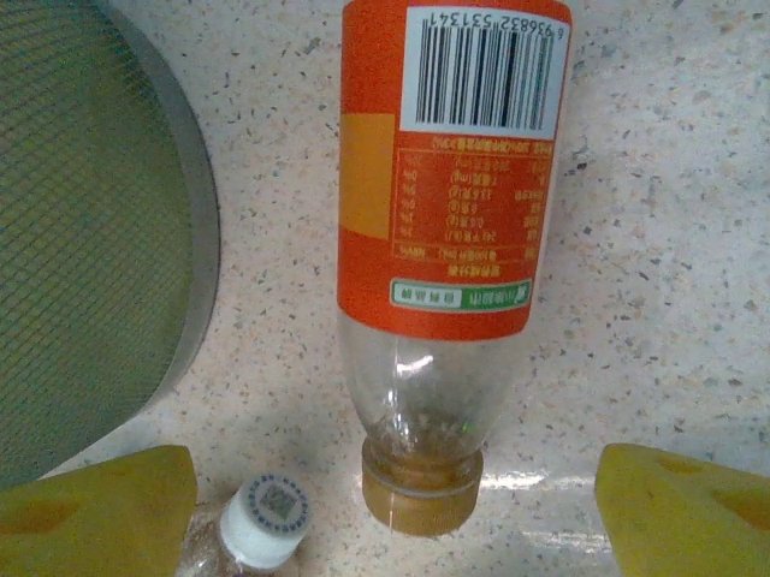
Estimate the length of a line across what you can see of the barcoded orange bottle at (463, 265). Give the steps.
Real span ≈ 5.1 cm
Opposite edges: (337, 263), (536, 267)
Apparent span = √((536 − 337)² + (267 − 263)²) = 199 px
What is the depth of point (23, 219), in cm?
12.1
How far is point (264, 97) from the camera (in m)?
0.178
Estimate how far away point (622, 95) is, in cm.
14.0
